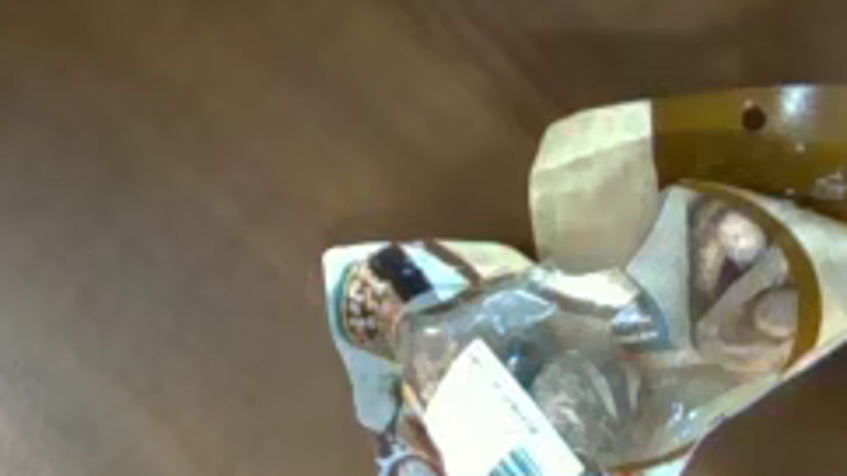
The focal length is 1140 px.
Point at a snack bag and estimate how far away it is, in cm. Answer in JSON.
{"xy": [754, 208], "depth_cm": 34.9}
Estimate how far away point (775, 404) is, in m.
0.381
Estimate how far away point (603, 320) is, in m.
0.346
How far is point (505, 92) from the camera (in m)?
0.415
